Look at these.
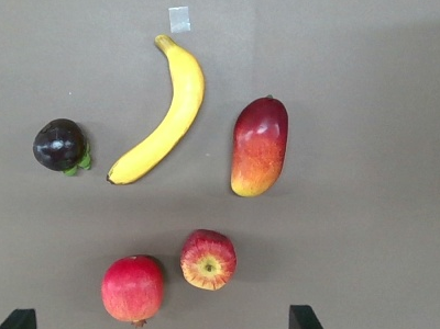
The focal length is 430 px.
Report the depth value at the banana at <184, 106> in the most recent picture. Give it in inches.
20

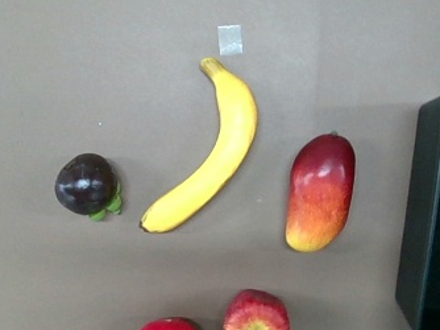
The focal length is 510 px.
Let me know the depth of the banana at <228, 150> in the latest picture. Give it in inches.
20

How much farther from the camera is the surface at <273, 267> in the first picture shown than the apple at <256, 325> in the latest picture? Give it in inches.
3

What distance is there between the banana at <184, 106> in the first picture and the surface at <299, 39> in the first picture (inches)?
7

